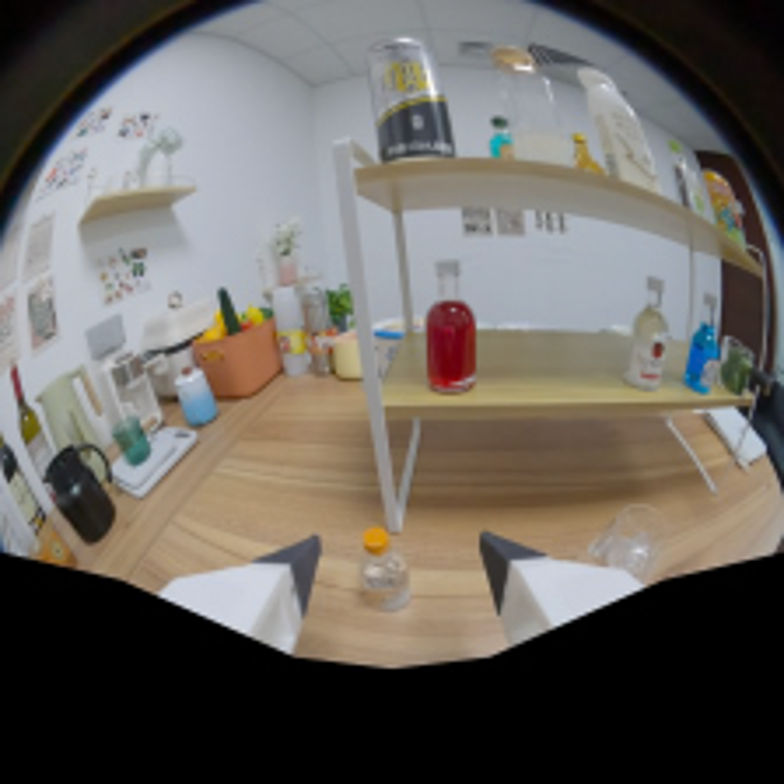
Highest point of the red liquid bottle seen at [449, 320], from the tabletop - 25.0 cm.
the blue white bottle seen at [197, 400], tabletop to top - 11.1 cm.
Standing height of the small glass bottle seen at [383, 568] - 9.9 cm.
